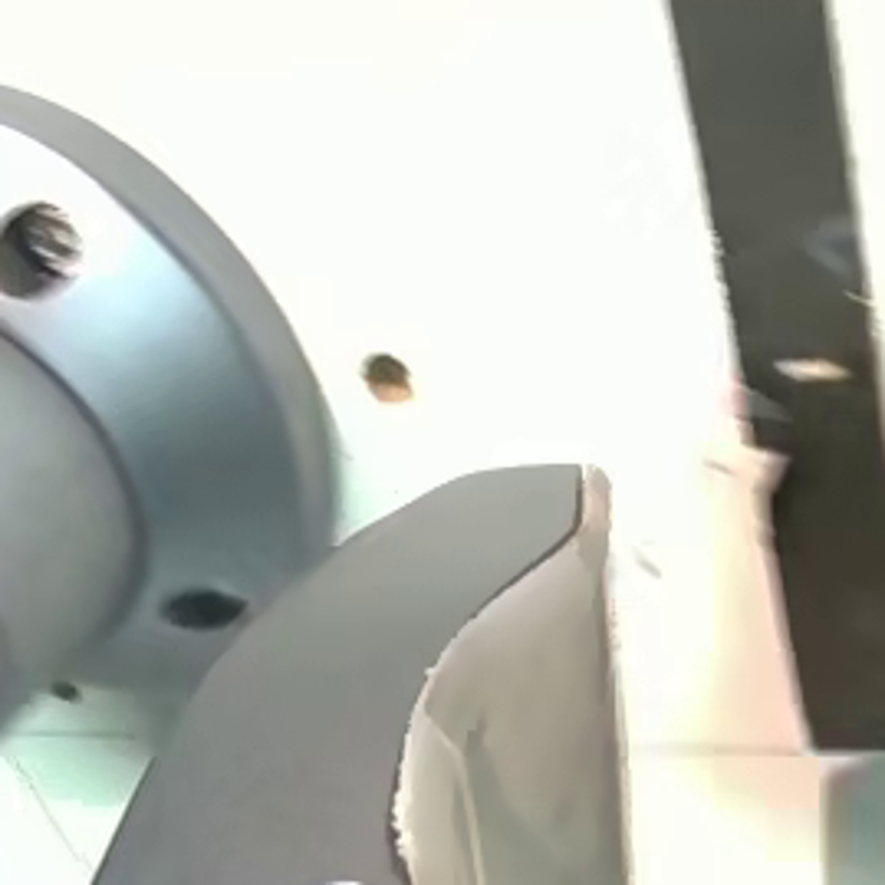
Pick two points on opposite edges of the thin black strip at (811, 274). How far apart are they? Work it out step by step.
Physical span ≈ 1.8 cm
Endpoints: (728, 289), (864, 265)
Apparent span = √((864 − 728)² + (289 − 265)²) = 138 px
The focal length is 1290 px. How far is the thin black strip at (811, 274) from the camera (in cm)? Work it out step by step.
Depth = focal length × physical span / apparent span = 1290 × 1.8 / 138 = 16.8 cm
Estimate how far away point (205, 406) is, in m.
0.188
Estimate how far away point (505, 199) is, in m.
0.171
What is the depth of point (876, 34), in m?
0.147
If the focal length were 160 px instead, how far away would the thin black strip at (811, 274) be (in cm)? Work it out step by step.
Depth = focal length × physical span / apparent span = 160 × 1.8 / 138 = 2.1 cm
